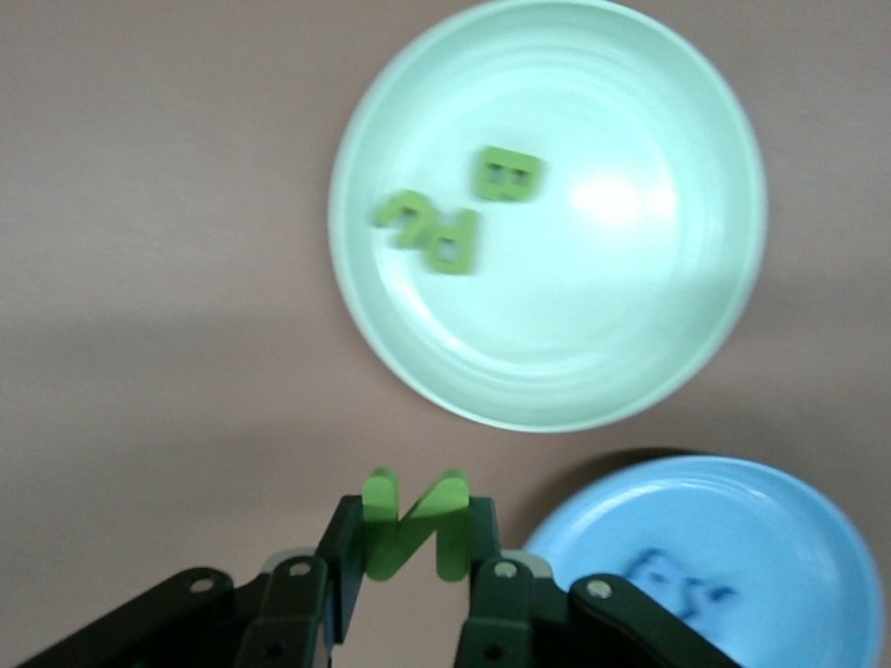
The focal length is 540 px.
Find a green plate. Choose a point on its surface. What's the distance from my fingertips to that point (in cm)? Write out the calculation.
Where the fingertips would meet: at (415, 543), depth ≈ 16.4 cm
Green plate: at (549, 180), depth ≈ 26.5 cm
Forward = object depth - fingertip depth = 26.5 - 16.4 = 10.1 cm
Right of the fingertips ≈ 5.9 cm
Down from the fingertips ≈ -14.1 cm
Straight-line distance = √(forward² + right² + down²) = √(10.1² + 5.9² + (-14.1)²) = 18.3 cm
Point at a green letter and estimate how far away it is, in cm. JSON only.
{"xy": [440, 514], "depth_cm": 15.0}
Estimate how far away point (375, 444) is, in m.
0.29
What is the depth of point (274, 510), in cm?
29.8
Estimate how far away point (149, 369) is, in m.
0.29
